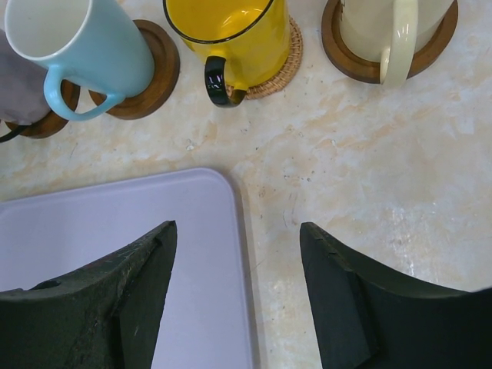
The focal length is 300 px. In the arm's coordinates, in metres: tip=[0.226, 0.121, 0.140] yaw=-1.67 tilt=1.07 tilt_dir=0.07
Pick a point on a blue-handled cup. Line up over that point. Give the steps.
Blue-handled cup: at (88, 44)
Going straight down, the gripper lands at: (280, 233)
Error right in the picture: about -0.124 m
Error up in the picture: about 0.135 m
Picture right, in the arm's axes = (cos(yaw), sin(yaw)) = (cos(-1.67), sin(-1.67)) = (-0.099, -0.995)
Picture up, in the arm's axes = (-sin(yaw), cos(yaw)) = (0.995, -0.099)
Move = error right * picture right + error up * picture up = -0.124 * (-0.099, -0.995) + 0.135 * (0.995, -0.099) = (0.147, 0.110) m
Target = tip + move = (0.226, 0.121) + (0.147, 0.110) = (0.373, 0.231) m
Distance to move = sqrt(0.147^2 + 0.110^2) = 0.184 m
Lined up before moving (within 0.02 m)? 0.184 >= 0.02, so no
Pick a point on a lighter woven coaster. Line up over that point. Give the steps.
Lighter woven coaster: at (280, 80)
Going straight down, the gripper lands at: (280, 233)
Error right in the picture: about 0.004 m
Error up in the picture: about 0.140 m
Picture right, in the arm's axes = (cos(yaw), sin(yaw)) = (cos(-1.67), sin(-1.67)) = (-0.099, -0.995)
Picture up, in the arm's axes = (-sin(yaw), cos(yaw)) = (0.995, -0.099)
Move = error right * picture right + error up * picture up = 0.004 * (-0.099, -0.995) + 0.140 * (0.995, -0.099) = (0.139, -0.018) m
Target = tip + move = (0.226, 0.121) + (0.139, -0.018) = (0.365, 0.103) m
Distance to move = sqrt(0.139^2 + (-0.018)^2) = 0.140 m
Lined up before moving (within 0.02 m)? 0.140 >= 0.02, so no
